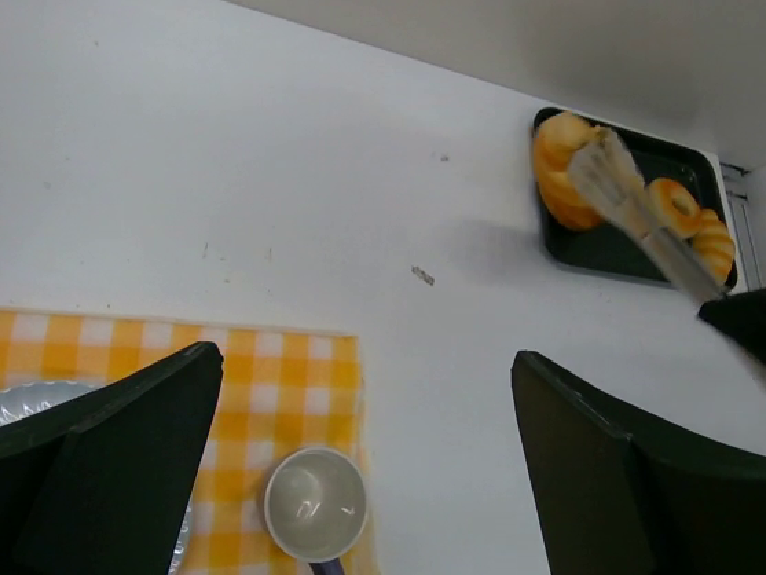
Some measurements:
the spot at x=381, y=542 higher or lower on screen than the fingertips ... Lower.
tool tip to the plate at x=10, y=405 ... 38.6 cm.
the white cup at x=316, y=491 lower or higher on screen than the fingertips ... Lower.
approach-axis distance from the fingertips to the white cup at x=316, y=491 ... 8.3 cm.
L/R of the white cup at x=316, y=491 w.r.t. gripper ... Left.
